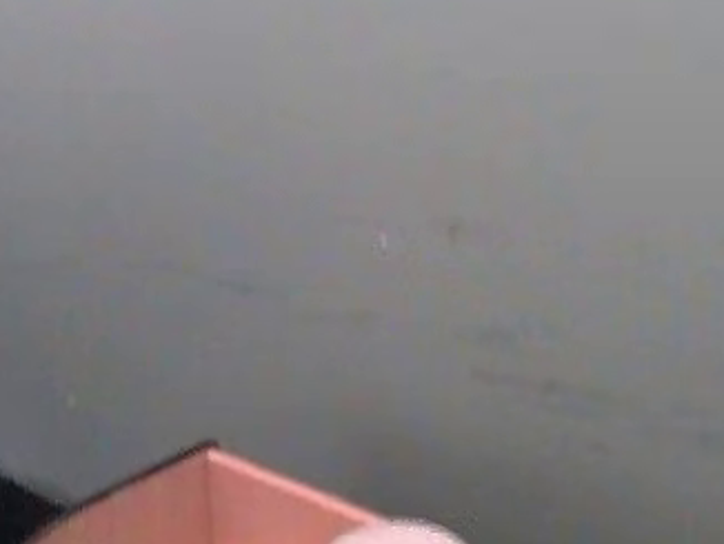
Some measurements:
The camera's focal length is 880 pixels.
1. Work out which of the spot at pixel 363,127 and the spot at pixel 256,311 is closer to the camera.
It looks like the spot at pixel 363,127 is nearer.
2. Does the spot at pixel 700,307 appear deeper in the image than the spot at pixel 438,218? (yes/no)
no
3. Is the spot at pixel 232,236 in excess of 7in from the lens? (yes/no)
yes
4. Tell me if the spot at pixel 334,240 is nearer to the camera than 30in. (yes/no)
yes
5. Estimate the distance from the camera to the spot at pixel 267,118.
It's about 15.4in away.
6. Tell me the distance between the spot at pixel 256,311 and the spot at pixel 363,127.
About 4.4in, straight-line.
7. Kindly provide the distance between the spot at pixel 438,218 and the spot at pixel 700,307.
Just about 4.1in.
